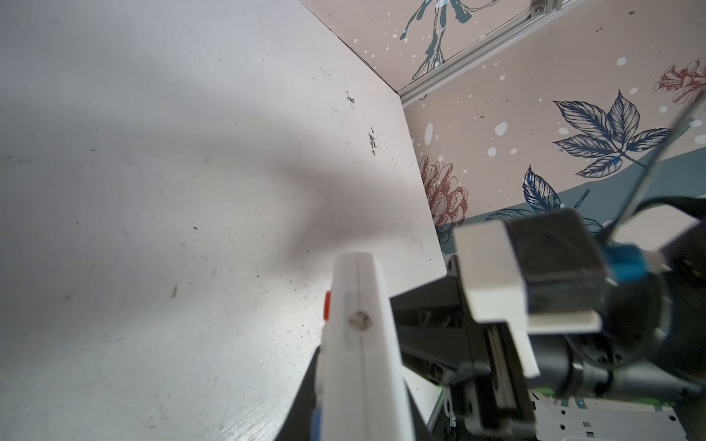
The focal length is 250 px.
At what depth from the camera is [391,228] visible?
0.49 metres

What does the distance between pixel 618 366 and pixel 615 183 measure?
2.027 feet

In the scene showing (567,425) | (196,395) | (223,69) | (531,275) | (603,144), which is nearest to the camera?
(531,275)

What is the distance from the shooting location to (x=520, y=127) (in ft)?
2.17

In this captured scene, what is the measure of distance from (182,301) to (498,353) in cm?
21.2

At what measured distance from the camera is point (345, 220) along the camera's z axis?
1.222 feet

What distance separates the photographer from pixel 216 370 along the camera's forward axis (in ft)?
0.61

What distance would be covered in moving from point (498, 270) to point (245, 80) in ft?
1.01

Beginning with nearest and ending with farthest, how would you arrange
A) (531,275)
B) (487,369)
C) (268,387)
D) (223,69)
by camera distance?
(531,275) → (487,369) → (268,387) → (223,69)

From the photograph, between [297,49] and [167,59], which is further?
[297,49]

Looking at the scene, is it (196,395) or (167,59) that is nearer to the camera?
(196,395)

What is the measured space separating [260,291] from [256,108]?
0.19m

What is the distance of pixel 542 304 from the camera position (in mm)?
96

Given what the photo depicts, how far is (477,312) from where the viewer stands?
0.11 meters

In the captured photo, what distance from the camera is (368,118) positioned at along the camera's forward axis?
0.55 m

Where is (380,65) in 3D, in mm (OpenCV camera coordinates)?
(80, -394, 700)

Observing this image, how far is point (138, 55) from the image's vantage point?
0.20 m

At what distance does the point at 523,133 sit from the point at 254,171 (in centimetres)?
70.1

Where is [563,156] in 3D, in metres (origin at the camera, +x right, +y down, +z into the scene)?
(0.520, -0.135, 0.607)

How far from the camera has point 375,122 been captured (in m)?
0.57

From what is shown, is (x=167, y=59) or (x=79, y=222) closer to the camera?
(x=79, y=222)

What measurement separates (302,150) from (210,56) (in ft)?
0.44

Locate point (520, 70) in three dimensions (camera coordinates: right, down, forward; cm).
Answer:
(45.0, -35.9, 66.1)
